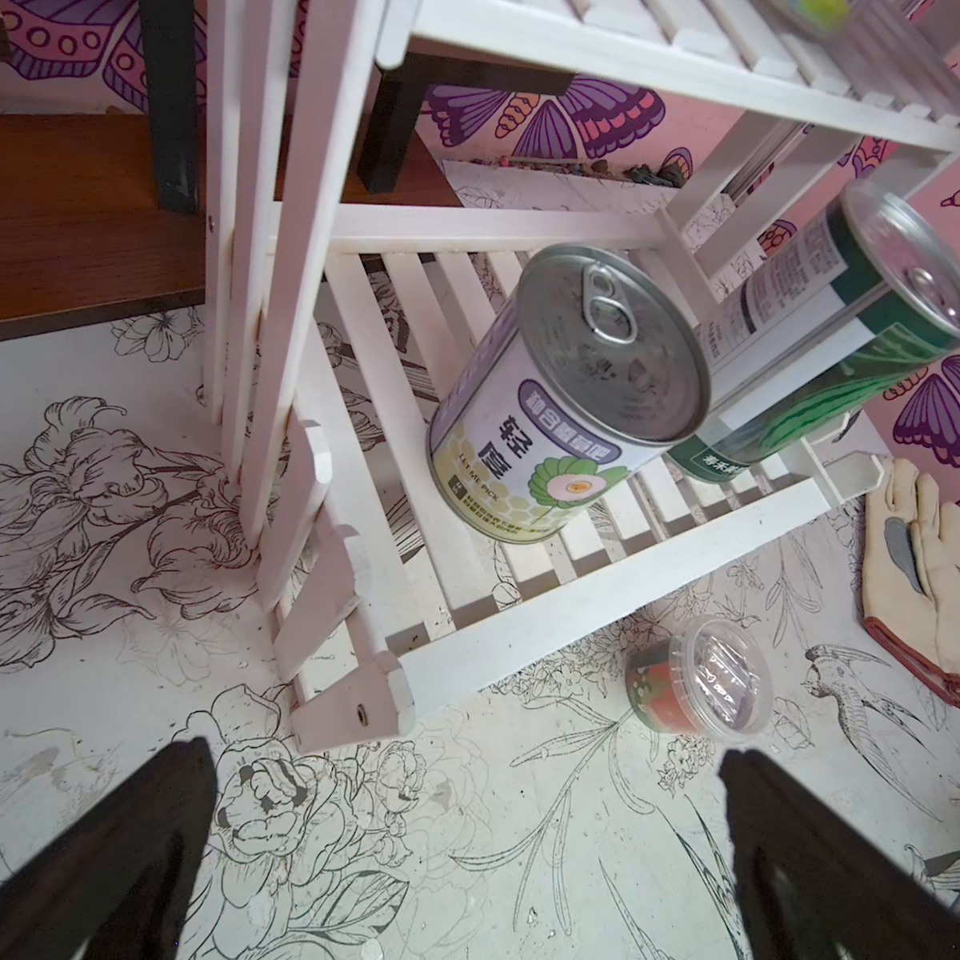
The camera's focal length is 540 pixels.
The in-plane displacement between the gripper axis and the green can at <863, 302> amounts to 15 centimetres to the right and 5 centimetres up.
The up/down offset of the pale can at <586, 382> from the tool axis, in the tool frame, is 4 centimetres up.
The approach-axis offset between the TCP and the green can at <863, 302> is 14 centimetres.
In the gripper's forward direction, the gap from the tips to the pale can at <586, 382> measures 9 centimetres.
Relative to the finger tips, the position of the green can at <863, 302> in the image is higher.
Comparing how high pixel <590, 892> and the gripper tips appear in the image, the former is lower.
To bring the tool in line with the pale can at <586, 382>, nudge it right.
